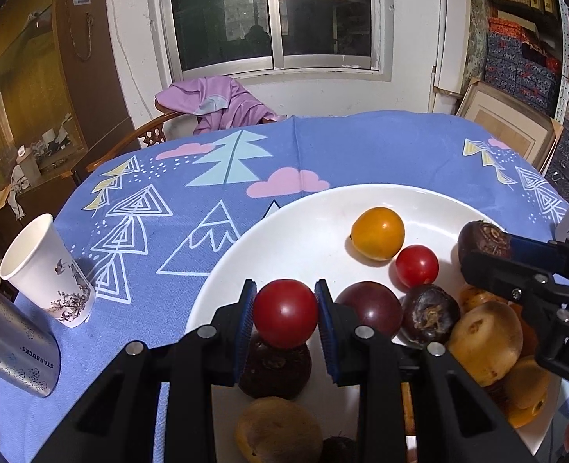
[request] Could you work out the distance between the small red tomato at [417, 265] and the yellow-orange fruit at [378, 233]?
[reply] 34 millimeters
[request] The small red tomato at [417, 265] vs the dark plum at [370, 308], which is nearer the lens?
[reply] The dark plum
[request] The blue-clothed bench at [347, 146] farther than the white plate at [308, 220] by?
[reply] 126 millimeters
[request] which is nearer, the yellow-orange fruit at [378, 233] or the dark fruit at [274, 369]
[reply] The dark fruit
